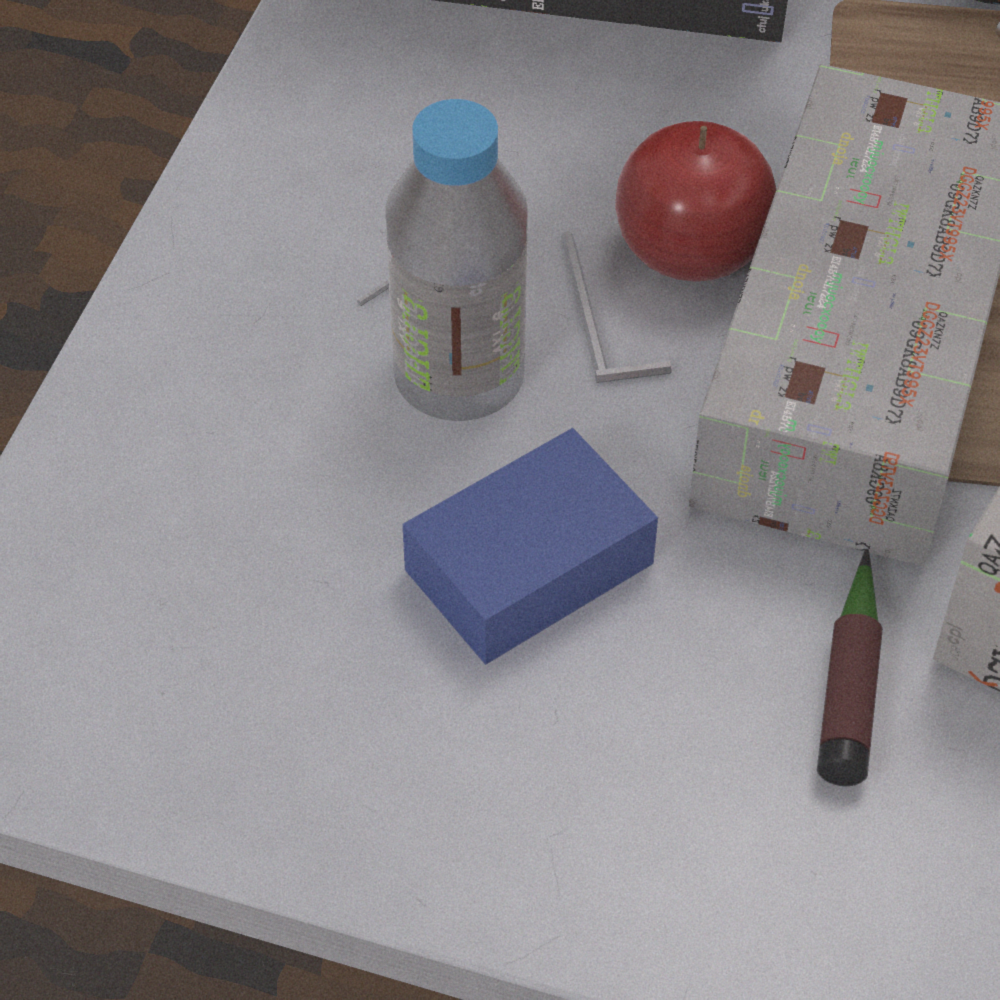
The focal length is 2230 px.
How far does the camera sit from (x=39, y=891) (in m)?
1.72

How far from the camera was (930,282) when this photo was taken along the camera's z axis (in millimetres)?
832

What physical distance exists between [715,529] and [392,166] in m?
0.23

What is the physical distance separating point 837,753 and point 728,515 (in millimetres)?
115

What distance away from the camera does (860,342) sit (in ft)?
2.67

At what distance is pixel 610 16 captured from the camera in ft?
3.29

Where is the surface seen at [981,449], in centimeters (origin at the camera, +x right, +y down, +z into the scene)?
(18.5, -1.9, 85.7)

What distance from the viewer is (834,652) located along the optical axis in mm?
787

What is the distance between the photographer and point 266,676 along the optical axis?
2.611 ft

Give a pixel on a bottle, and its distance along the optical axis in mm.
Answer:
(457, 267), 798 mm

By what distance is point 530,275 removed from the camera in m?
0.91

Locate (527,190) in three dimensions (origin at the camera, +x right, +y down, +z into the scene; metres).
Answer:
(0.012, -0.131, 0.943)

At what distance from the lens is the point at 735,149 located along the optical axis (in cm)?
87.6

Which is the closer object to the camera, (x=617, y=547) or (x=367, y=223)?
(x=617, y=547)

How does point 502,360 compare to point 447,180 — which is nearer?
point 447,180

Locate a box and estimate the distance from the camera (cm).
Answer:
[859,320], 82.1 cm

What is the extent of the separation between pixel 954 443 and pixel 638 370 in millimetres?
143

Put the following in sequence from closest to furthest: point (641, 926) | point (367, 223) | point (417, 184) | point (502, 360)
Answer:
point (641, 926), point (417, 184), point (502, 360), point (367, 223)

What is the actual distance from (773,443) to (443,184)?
0.488ft
